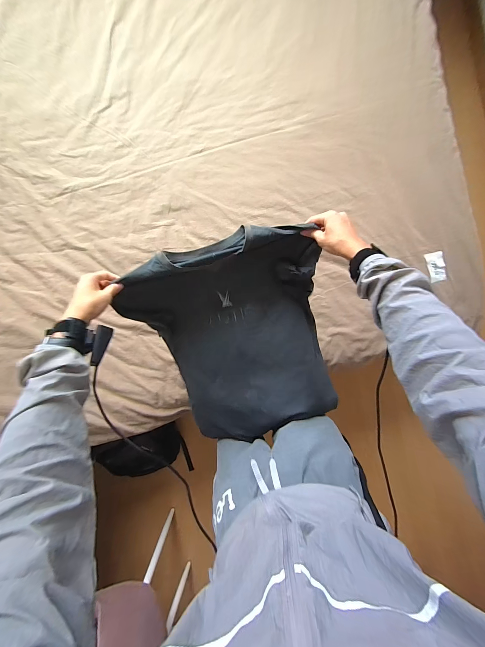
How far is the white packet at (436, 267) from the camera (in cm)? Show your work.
Opposite edges: (432, 252), (440, 282)
Physical span ≈ 9.8 cm
Span in the image = √((440 − 432)² + (282 − 252)²) = 31 px
Focal length ≈ 260 px
Distance = focal length × physical span / span in the image = 260 × 9.8 / 31 = 82.2 cm
